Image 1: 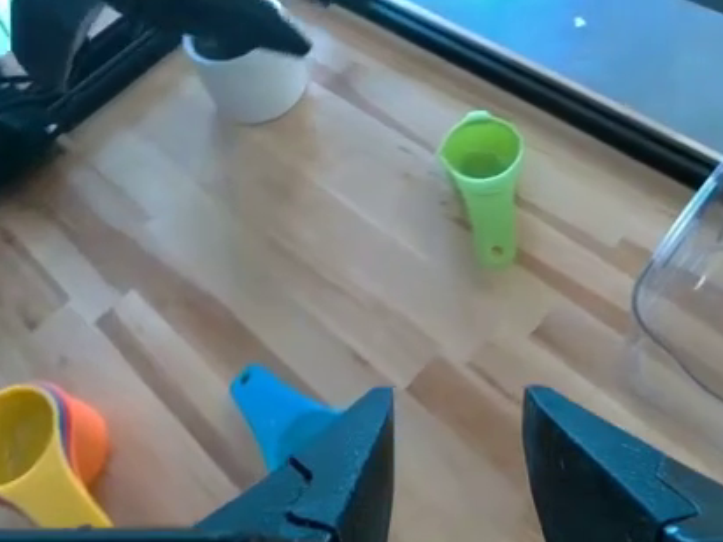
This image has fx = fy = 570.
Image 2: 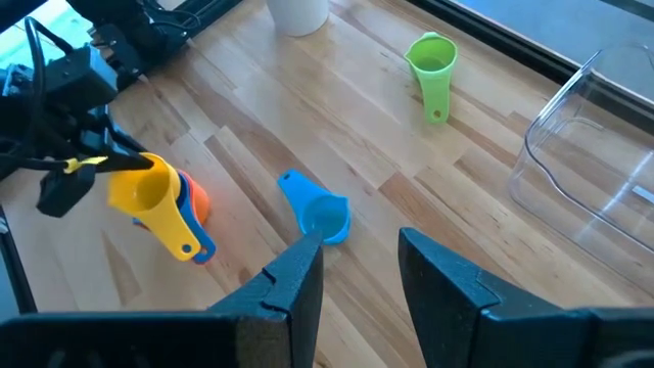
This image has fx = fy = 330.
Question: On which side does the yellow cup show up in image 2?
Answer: Left

